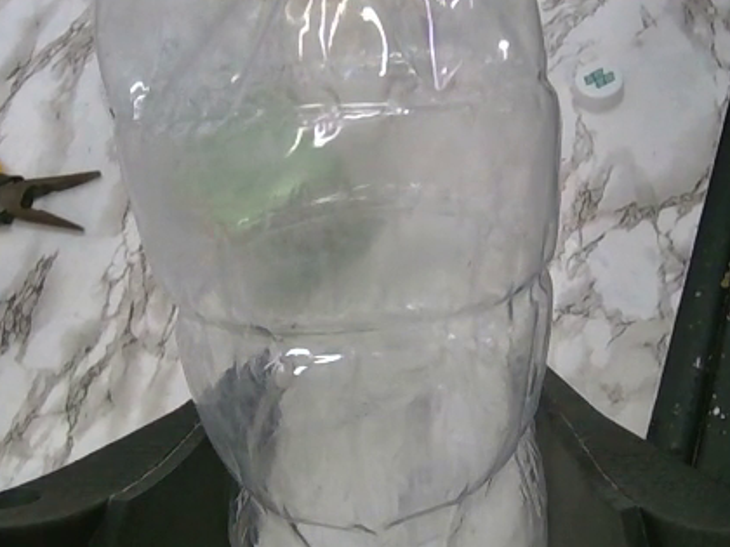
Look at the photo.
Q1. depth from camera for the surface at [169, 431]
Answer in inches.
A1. Somewhere near 4.2 in.

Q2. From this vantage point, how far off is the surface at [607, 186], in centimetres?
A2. Its depth is about 38.5 cm.

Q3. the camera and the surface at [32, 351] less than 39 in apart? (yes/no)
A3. yes

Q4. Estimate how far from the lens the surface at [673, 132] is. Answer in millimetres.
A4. 389 mm, roughly.

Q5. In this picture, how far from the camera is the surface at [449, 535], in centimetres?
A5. Somewhere near 11.2 cm.

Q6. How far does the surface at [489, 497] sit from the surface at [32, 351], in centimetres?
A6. It comes to 38.9 cm.

